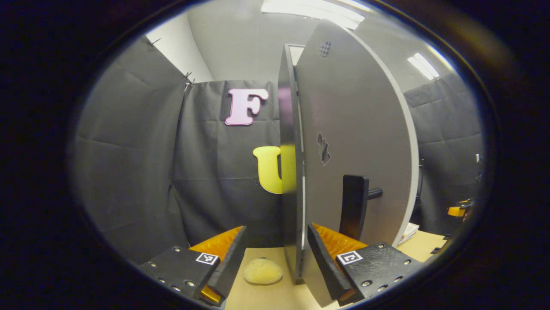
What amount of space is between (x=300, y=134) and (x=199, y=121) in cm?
72.3

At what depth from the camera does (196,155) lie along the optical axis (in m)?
0.71

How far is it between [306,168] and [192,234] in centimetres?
80.9

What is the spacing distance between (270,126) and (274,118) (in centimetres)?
7.8

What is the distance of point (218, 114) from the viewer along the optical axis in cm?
80.6

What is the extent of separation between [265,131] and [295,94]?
543 millimetres

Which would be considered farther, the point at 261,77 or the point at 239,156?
the point at 261,77

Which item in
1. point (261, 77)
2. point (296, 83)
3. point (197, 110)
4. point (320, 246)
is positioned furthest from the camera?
point (261, 77)

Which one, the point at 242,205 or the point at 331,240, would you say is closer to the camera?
the point at 331,240

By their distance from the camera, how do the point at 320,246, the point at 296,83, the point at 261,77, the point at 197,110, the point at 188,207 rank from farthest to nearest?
the point at 261,77 → the point at 197,110 → the point at 188,207 → the point at 296,83 → the point at 320,246

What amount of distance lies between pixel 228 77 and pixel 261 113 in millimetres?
1899

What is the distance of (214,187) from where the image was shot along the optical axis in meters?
0.71

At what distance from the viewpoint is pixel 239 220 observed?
0.71m

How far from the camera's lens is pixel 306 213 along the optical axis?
31.7 centimetres

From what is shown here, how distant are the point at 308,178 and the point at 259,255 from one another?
720 mm

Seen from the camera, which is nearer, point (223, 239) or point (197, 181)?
point (223, 239)

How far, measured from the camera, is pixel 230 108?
83.6 cm

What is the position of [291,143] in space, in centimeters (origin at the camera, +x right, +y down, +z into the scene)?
(4.4, -4.3, 36.0)

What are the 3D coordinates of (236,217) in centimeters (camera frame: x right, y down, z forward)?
(-22.5, 39.5, 71.3)

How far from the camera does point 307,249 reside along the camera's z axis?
12.18 inches

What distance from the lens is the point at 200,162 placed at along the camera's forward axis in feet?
2.33

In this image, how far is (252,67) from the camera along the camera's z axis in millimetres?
1802

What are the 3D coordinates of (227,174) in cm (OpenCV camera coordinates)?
(-26.9, 11.1, 74.9)
